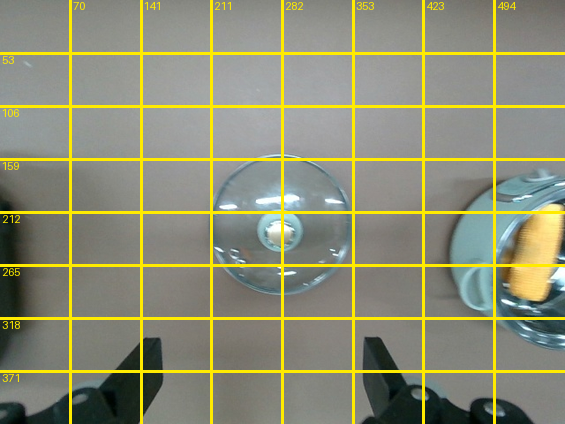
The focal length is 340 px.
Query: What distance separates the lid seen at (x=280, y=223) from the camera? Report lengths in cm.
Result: 55.3 cm
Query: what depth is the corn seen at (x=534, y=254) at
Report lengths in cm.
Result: 50.5 cm
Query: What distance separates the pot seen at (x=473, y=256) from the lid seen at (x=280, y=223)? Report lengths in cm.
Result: 29.6 cm
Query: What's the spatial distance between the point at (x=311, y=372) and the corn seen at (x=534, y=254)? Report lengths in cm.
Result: 41.5 cm
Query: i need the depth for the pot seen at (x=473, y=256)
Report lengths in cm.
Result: 50.5 cm
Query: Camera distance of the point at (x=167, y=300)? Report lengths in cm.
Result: 59.9 cm
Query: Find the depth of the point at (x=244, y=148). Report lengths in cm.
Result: 56.0 cm
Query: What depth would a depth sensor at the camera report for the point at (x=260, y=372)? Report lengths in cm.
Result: 62.4 cm
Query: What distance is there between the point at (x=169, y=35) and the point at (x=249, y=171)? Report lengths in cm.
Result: 24.4 cm
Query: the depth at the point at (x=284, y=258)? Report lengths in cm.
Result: 59.1 cm
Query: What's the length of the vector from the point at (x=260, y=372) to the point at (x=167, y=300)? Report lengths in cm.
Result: 21.4 cm
